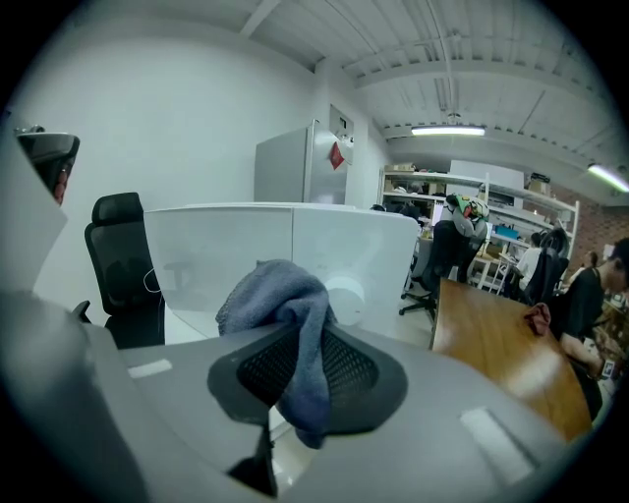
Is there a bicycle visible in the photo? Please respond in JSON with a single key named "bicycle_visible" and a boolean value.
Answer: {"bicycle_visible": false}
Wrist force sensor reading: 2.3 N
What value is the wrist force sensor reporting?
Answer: 2.3 N
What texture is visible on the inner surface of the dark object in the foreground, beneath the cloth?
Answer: It has a perforated, mesh-like texture.
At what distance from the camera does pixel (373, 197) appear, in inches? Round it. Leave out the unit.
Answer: 108
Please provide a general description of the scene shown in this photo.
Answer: The photo shows an indoor workspace with white walls, an exposed white ceiling and bright strip lighting, seen through a wide-angle lens. A blue-grey cloth lies draped over a dark object in the foreground, with a white partition behind it. On the right are a wooden table, office chairs, shelving and several people.
